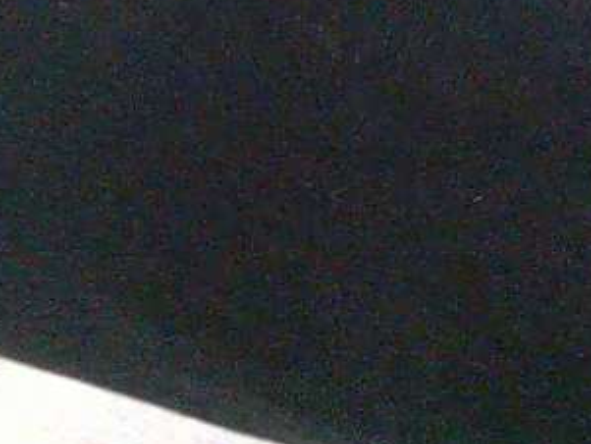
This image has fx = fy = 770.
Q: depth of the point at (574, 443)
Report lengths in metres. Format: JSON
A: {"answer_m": 0.159}
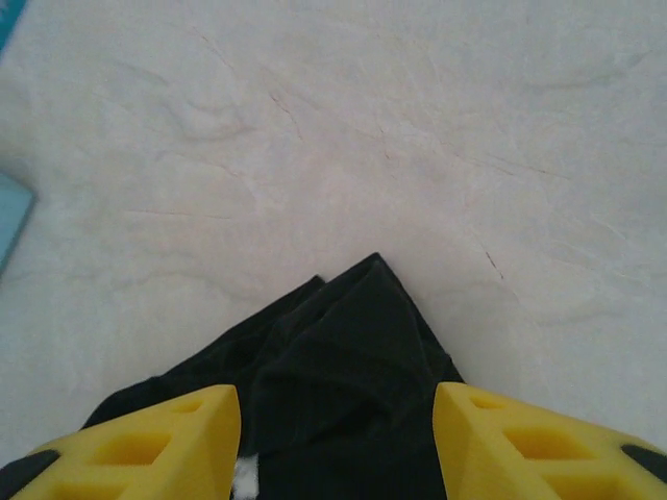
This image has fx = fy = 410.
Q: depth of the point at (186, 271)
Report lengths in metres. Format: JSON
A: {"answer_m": 0.299}
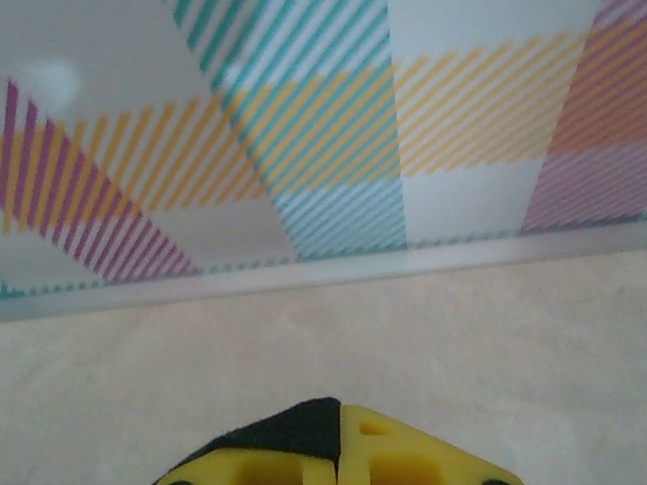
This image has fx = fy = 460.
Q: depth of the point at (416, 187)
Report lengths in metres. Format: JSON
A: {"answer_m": 0.299}
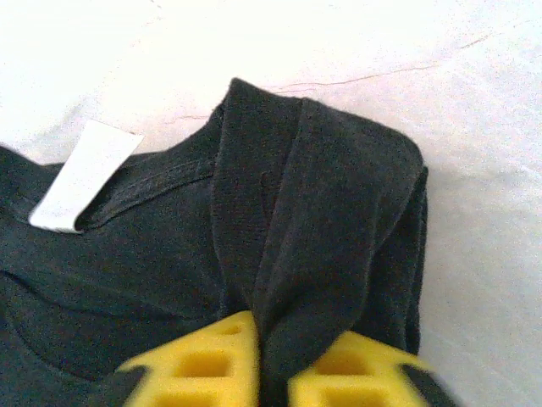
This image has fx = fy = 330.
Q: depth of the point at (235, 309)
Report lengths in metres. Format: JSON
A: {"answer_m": 0.094}
